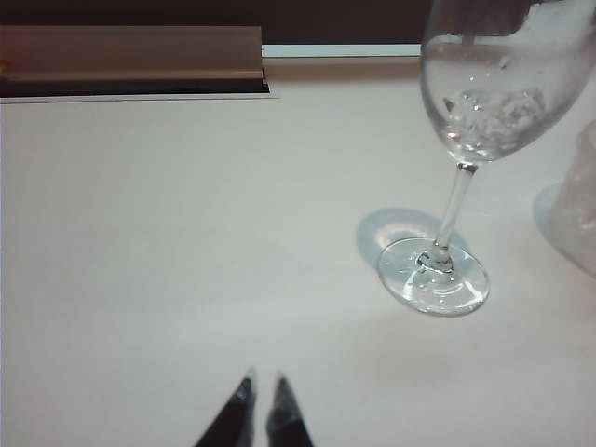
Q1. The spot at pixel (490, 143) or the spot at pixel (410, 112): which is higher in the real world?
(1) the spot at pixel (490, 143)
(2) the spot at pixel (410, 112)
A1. 1

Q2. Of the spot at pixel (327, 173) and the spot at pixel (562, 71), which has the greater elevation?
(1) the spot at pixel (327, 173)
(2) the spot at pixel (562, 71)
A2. 2

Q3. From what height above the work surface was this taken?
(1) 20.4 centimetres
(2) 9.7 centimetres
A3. 1

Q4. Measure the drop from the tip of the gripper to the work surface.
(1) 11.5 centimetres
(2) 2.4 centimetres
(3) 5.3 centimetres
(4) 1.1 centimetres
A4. 1

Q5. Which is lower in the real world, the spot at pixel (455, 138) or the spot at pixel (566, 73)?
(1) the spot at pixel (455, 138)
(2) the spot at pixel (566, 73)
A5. 1

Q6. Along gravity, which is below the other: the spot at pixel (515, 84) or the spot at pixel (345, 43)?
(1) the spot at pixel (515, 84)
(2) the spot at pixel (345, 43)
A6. 2

